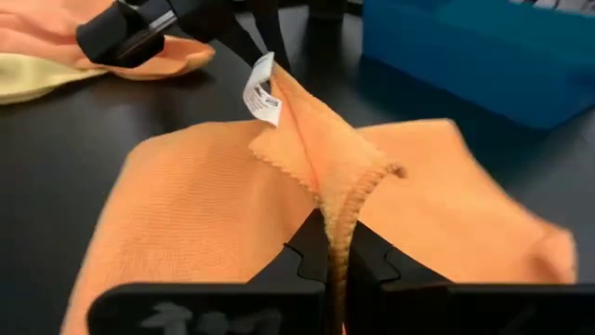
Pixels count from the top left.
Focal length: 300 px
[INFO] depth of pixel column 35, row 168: 188mm
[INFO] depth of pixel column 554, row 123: 264mm
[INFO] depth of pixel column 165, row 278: 139mm
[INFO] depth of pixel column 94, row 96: 261mm
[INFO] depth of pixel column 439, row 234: 167mm
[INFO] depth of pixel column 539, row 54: 234mm
